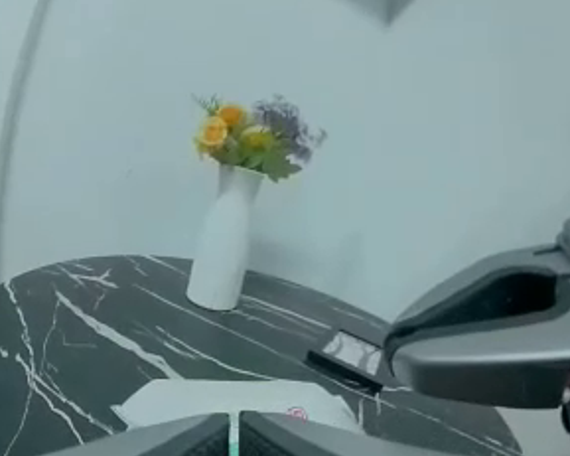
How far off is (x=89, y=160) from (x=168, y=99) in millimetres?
241

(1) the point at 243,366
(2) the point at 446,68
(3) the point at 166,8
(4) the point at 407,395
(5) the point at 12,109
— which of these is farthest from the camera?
(2) the point at 446,68

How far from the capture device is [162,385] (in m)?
0.186

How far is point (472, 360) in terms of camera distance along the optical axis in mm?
100

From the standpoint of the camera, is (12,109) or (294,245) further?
(294,245)

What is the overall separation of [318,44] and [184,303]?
809mm

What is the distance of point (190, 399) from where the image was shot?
17.9 centimetres

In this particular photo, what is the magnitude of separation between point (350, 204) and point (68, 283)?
80.8 cm

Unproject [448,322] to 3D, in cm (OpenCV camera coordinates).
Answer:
(9.1, 4.9, 15.0)

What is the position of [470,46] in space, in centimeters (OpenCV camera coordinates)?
(48.1, -47.1, 67.7)

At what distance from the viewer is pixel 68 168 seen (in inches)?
23.12

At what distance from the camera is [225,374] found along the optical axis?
305mm

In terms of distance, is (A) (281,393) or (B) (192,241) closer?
(A) (281,393)

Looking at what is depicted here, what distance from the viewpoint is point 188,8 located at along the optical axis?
0.652 m

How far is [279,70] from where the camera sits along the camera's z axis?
2.604 ft

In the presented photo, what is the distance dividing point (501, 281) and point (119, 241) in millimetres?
748

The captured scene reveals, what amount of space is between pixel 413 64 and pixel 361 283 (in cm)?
66.3

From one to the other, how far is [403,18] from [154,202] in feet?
3.171

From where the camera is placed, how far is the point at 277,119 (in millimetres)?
504

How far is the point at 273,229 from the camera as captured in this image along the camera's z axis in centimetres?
86.3

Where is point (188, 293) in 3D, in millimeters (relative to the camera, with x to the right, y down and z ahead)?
(-168, 112, 490)

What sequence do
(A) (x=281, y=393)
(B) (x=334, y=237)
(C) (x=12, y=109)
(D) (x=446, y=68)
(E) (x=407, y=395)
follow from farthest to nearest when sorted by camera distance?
(B) (x=334, y=237) → (D) (x=446, y=68) → (C) (x=12, y=109) → (E) (x=407, y=395) → (A) (x=281, y=393)

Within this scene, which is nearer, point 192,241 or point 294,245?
point 192,241
